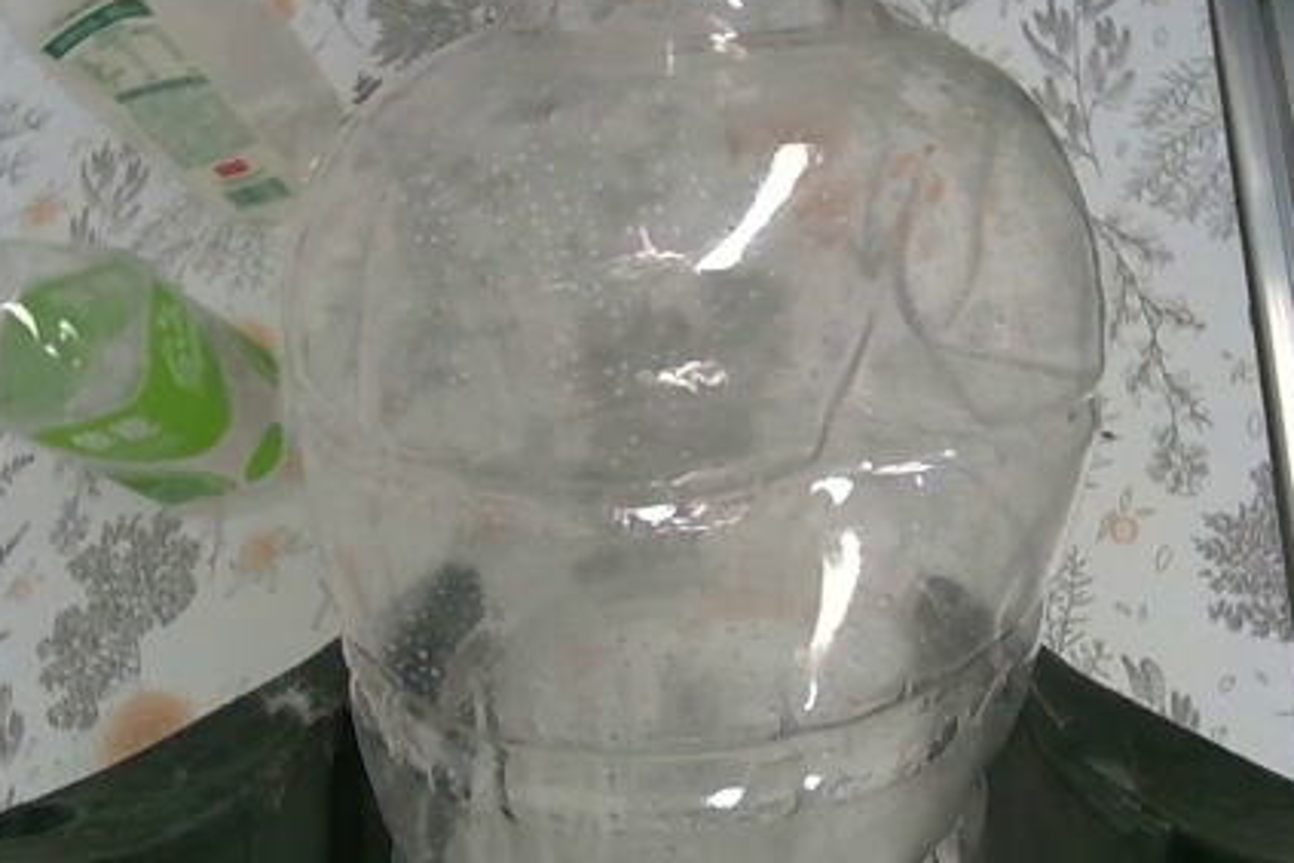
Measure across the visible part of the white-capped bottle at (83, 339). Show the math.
Physical span ≈ 6.2 cm
Opposite edges: (36, 443), (122, 253)
Span in pixels = √((122 − 36)² + (443 − 253)²) = 209 px
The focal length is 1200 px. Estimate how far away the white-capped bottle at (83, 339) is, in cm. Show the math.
Depth = focal length × physical span ÷ span in pixels = 1200 × 6.2 ÷ 209 = 35.6 cm
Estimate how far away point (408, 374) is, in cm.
7.4
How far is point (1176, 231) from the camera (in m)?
0.393
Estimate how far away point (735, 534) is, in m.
0.070
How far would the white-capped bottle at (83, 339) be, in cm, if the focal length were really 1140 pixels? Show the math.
Depth = focal length × physical span ÷ span in pixels = 1140 × 6.2 ÷ 209 = 33.8 cm
